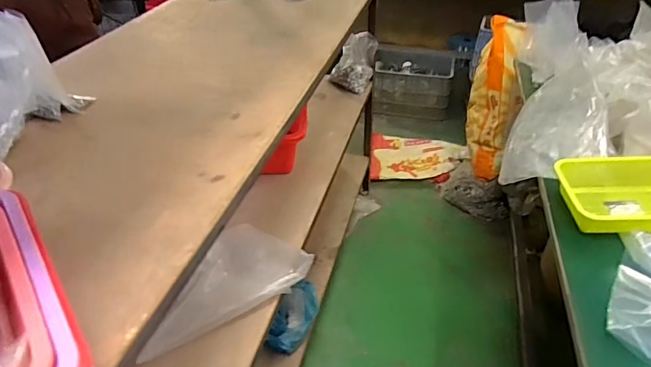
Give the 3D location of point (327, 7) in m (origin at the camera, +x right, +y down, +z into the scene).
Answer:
(0.006, -0.532, 1.351)

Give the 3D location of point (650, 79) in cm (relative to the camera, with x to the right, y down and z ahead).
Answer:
(84.5, -26.9, 116.1)

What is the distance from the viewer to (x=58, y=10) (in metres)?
1.630

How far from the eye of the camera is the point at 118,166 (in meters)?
0.728

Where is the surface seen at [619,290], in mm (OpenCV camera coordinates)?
(564, 205, 861)

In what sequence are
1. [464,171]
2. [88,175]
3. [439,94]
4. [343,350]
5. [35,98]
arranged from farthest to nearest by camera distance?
[439,94]
[464,171]
[343,350]
[35,98]
[88,175]

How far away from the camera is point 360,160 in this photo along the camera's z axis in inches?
74.95

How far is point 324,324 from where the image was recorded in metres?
1.518

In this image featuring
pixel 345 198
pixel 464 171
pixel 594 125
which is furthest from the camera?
pixel 464 171

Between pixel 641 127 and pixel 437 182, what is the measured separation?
1163 mm

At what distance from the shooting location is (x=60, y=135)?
2.589 ft

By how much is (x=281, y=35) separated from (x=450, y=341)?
3.778 feet

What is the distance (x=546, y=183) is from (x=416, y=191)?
113.8cm

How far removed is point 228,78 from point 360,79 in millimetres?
797

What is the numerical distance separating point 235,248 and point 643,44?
1231mm

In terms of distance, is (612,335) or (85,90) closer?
(612,335)

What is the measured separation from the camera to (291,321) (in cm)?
126.0

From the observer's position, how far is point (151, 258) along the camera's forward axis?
1.871ft

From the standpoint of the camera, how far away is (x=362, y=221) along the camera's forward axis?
2039mm

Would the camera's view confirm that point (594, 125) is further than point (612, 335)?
Yes

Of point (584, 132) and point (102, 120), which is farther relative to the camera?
point (584, 132)

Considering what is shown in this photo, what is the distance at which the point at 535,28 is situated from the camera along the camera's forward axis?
4.972ft

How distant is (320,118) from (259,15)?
16.39 inches
